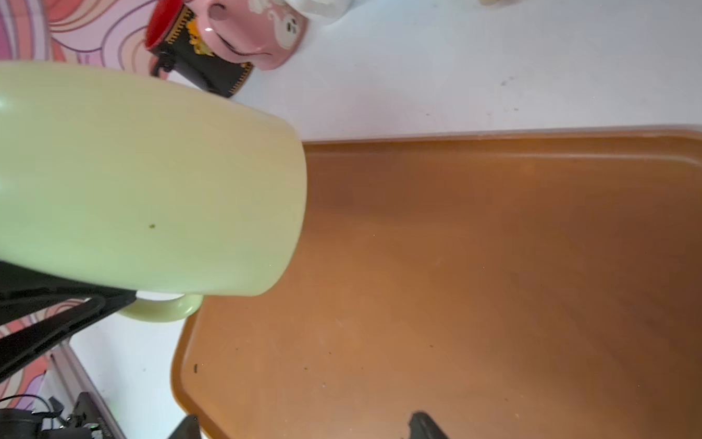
What's the z-distance of the mug @ (132,182) from the camera? I need it in m. -> Approximately 0.107 meters.
What's farther from the viewpoint: the spot at (469,119) or the spot at (573,188)? -> I'd go with the spot at (469,119).
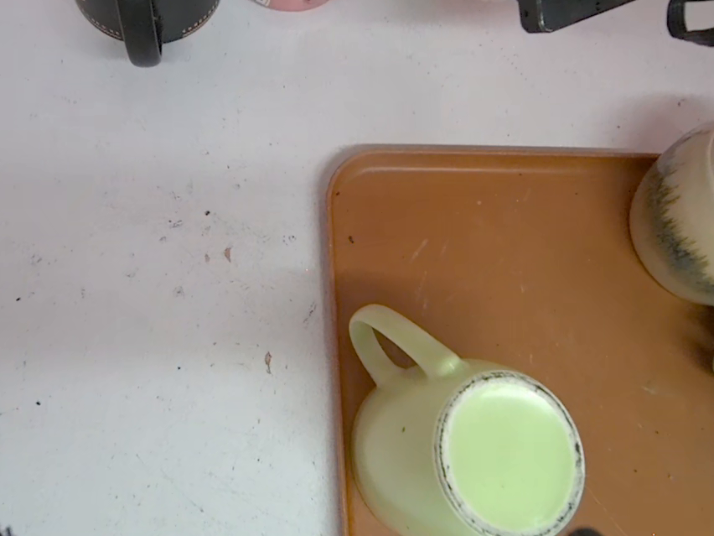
What's the z-distance of the spot at (235,267) from the camera? I need it in m. -> Approximately 0.322 meters.
What's farther from the viewpoint: the inverted green mug @ (462,449) or the spot at (665,278)? -> I'd go with the spot at (665,278).
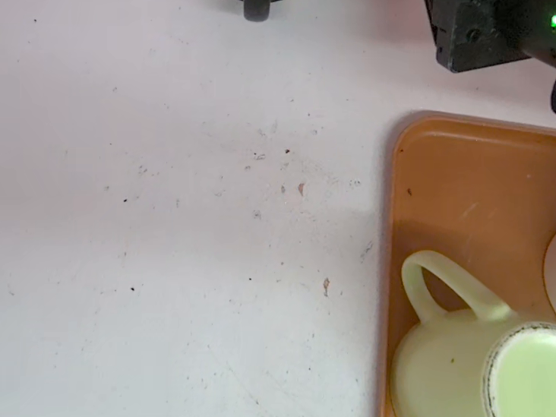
What's the z-distance of the spot at (252,253) from the camera? I need it in m. -> Approximately 0.333 meters.
What's farther from the viewpoint: the tray @ (443,177) or the green mug @ (479,388)? -> I'd go with the tray.
